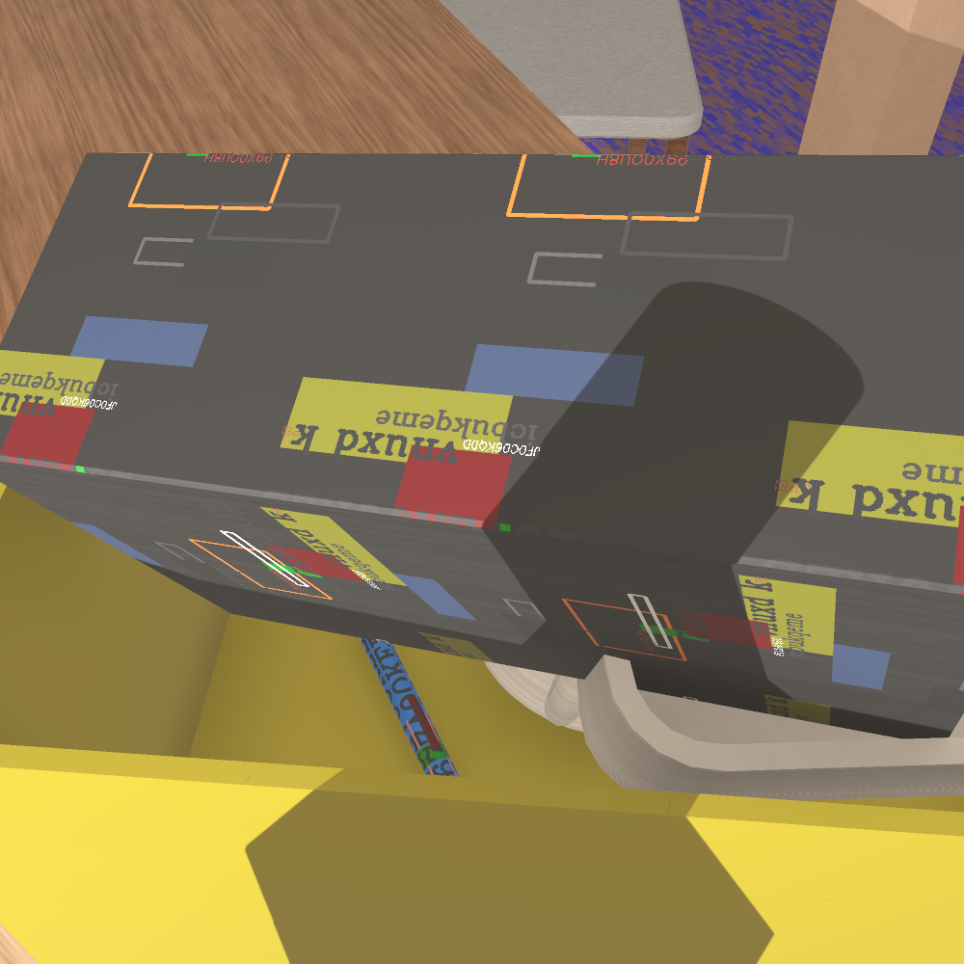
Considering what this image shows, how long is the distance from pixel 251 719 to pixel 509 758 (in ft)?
0.310

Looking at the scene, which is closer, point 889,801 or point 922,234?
point 922,234

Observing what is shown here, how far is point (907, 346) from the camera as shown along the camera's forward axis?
142 millimetres

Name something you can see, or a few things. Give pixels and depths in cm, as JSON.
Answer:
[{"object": "pen", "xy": [409, 709], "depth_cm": 36.9}]

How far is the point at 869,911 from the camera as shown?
0.203 meters

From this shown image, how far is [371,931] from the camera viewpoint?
0.232m

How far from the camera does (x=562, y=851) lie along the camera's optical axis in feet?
0.632

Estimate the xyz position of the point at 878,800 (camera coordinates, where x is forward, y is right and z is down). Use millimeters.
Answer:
(357, 136, 109)

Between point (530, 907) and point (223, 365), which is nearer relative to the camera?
point (223, 365)

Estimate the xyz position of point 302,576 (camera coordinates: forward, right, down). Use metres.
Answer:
(0.211, -0.036, 0.019)

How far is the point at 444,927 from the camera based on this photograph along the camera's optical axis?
0.744 ft

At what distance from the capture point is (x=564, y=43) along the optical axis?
1445mm

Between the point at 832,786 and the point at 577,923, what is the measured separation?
0.204ft

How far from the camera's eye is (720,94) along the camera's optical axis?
7.509ft

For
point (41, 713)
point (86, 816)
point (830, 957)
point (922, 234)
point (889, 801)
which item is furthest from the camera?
point (889, 801)

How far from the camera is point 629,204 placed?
0.165 m

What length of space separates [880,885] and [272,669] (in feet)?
0.821

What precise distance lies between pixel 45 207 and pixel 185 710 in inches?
14.75
